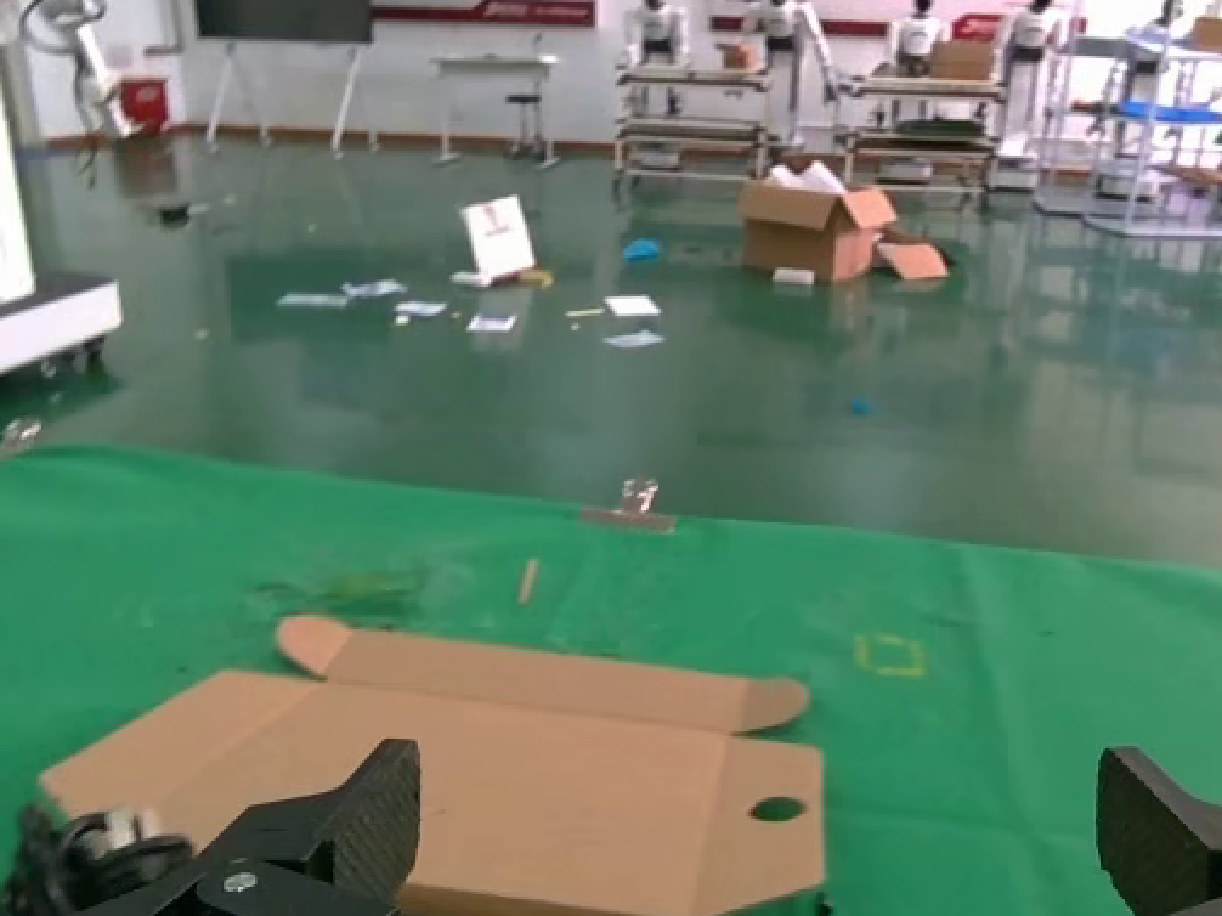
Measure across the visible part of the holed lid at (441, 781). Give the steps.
True span ≈ 32.3 cm
Edges: (109, 736), (824, 834)
Apparent span = √((824 - 109)² + (834 - 736)²) = 722 px
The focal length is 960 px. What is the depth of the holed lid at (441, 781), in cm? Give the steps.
Distance from the camera = focal length · true span / apparent span = 960 · 32.3 / 722 = 42.9 cm
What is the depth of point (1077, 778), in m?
0.481
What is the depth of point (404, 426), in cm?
280.8
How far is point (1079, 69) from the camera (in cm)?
623.8
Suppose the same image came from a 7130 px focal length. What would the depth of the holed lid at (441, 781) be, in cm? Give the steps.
Distance from the camera = focal length · true span / apparent span = 7130 · 32.3 / 722 = 319.0 cm
